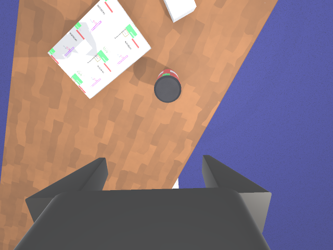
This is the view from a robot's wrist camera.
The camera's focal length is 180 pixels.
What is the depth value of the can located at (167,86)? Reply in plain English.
The can located at (167,86) sits about 343 millimetres away.

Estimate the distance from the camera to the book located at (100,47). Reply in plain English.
421 millimetres, roughly.

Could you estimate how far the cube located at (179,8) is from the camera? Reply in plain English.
About 366 millimetres.

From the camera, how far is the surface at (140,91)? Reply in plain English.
482 millimetres from the camera.

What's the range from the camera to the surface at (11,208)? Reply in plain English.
I'd say 648 millimetres.

